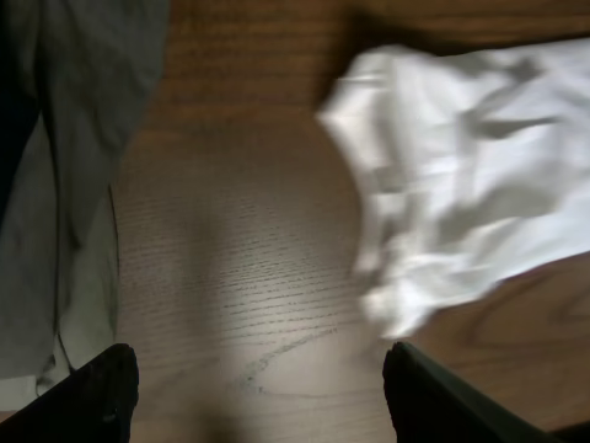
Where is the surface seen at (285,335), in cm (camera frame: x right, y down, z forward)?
(-0.8, 9.5, 33.5)

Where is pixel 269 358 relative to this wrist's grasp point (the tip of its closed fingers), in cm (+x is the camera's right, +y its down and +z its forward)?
(-1.3, 8.3, 24.5)

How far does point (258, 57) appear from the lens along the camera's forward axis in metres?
0.259

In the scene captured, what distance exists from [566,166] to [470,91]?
0.113 metres

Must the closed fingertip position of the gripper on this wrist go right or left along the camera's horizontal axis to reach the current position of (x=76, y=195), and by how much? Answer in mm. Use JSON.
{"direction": "left", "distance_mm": 117}

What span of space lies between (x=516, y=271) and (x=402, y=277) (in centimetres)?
10.7

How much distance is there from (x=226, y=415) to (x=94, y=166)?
0.805 ft

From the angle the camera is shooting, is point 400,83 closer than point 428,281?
Yes

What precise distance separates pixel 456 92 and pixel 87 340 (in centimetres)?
31.8

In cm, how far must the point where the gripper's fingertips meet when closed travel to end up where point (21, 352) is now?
18.8

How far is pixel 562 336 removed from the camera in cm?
40.7

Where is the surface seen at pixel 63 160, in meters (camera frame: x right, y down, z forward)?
(-0.126, -0.033, 0.206)

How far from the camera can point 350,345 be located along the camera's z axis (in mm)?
354

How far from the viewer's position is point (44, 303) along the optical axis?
0.681ft

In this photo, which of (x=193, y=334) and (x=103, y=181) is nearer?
(x=103, y=181)

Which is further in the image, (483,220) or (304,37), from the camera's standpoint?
(483,220)

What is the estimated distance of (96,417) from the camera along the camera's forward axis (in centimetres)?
7.1

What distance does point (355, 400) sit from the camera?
1.235 feet

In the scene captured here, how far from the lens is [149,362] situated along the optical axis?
314mm

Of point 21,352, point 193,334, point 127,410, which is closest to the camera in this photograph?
point 127,410

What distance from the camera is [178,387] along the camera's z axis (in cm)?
32.8

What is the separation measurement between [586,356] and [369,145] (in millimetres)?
332

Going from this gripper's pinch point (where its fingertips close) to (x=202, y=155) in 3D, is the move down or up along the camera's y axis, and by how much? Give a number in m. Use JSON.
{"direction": "up", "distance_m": 0.079}

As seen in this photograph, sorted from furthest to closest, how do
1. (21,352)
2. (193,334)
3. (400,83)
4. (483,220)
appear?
1. (483,220)
2. (193,334)
3. (400,83)
4. (21,352)

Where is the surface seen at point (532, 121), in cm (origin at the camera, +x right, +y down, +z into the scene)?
(18.2, -7.7, 32.1)

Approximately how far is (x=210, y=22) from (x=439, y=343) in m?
0.326

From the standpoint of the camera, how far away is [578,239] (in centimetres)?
36.8
